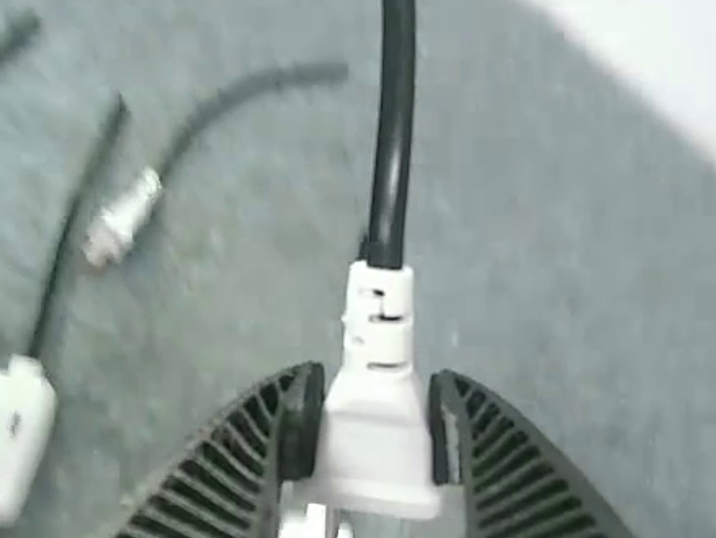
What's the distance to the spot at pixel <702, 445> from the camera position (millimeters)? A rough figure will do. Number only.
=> 370
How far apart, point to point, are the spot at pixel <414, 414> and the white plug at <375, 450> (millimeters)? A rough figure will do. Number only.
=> 8
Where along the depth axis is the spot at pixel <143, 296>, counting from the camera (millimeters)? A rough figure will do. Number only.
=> 341
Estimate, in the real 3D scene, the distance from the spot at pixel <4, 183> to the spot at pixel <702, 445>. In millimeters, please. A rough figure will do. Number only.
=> 362
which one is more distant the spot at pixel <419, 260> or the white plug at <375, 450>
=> spot at pixel <419, 260>
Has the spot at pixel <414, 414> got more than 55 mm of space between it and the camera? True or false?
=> true
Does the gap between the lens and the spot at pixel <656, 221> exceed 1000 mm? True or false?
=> false
